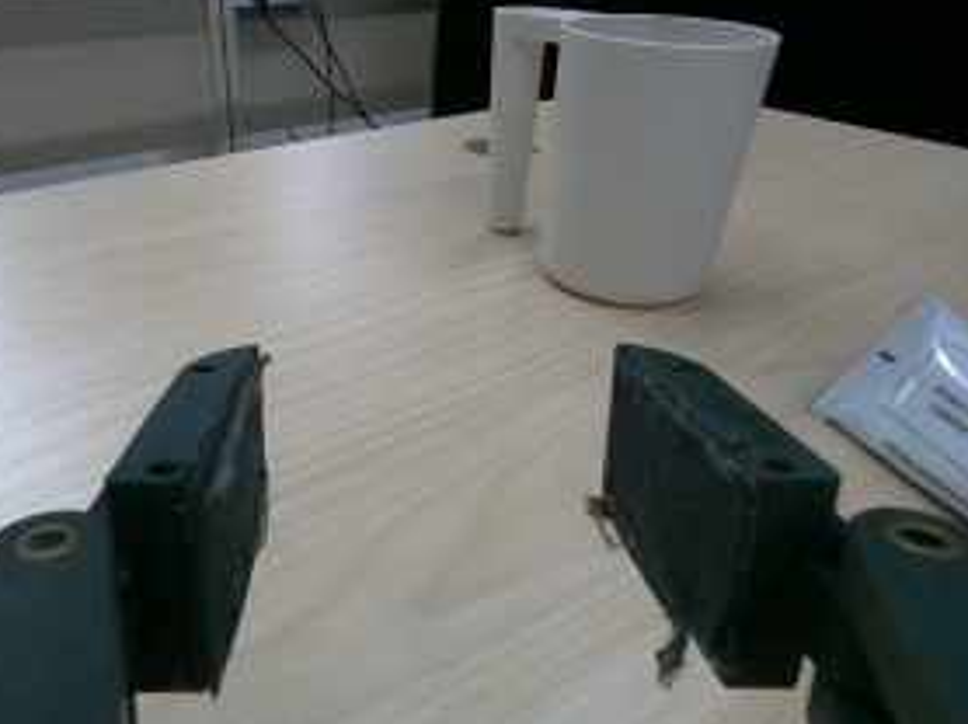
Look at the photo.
Q: Looking through the camera, how would the white cup at (x=663, y=78) have to move, left/right, up/down and forward/back, to end up at the white toothpaste tube at (x=934, y=402)?
(A) 5.5 centimeters to the left, 10.3 centimeters up, 4.7 centimeters back
(B) 5.5 centimeters to the left, 10.3 centimeters down, 4.7 centimeters back
(C) 5.5 centimeters to the right, 10.3 centimeters down, 4.7 centimeters back
(D) 5.5 centimeters to the right, 10.3 centimeters up, 4.7 centimeters back
A: (C) 5.5 centimeters to the right, 10.3 centimeters down, 4.7 centimeters back
Q: Can you tell me if the white cup is narrow enough for a gripper that opens to 22 centimeters?
(A) No
(B) Yes
A: (B) Yes
